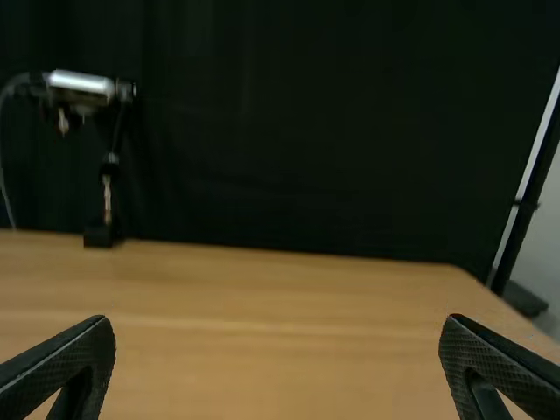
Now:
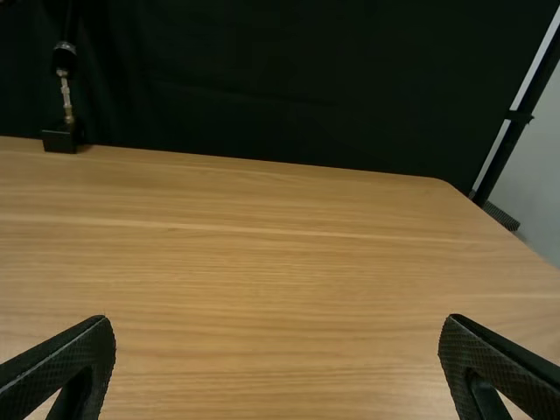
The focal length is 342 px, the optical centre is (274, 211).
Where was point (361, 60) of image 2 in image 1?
[370, 160]
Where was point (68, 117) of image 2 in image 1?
[107, 218]
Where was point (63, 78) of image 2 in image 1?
[107, 183]
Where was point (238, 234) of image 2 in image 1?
[259, 331]
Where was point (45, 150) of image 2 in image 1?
[85, 245]
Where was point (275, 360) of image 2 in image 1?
out of view
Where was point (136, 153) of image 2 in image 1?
[165, 247]
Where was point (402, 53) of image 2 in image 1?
[406, 153]
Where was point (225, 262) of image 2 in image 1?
[247, 360]
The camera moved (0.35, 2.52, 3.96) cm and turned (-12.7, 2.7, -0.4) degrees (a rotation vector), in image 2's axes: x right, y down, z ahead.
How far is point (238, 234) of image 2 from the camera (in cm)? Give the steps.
Match in image 1: (259, 331)
Lens distortion: small
With the camera's turn undone = (259, 331) rotated by (12.7, -2.7, 0.4) degrees = (243, 251)
Shift in y = 251 − 234 = 17 px
Pixels from centre = 251 − 211 = 40 px
Depth = (focal length × move down − pixels from centre × move ahead) / shift = (342 × 2.52 − 40 × 3.96) / 17 = (861.84 − 158.4) / 17 = 703.44 / 17 = 41.4 cm
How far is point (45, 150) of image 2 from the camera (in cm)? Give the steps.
Match in image 1: (85, 245)
Lens distortion: small
With the camera's turn undone = (85, 245) rotated by (12.7, -2.7, 0.4) degrees = (63, 167)
Shift in x = 63 − 45 = 18 px
Pixels from centre = 63 − 274 = -211 px
Depth = (focal length × move right − pixels from centre × move ahead) / shift = (342 × 0.35 − (-211) × 3.96) / 18 = (119.7 − (-835.56)) / 18 = 955.26 / 18 = 53.1 cm
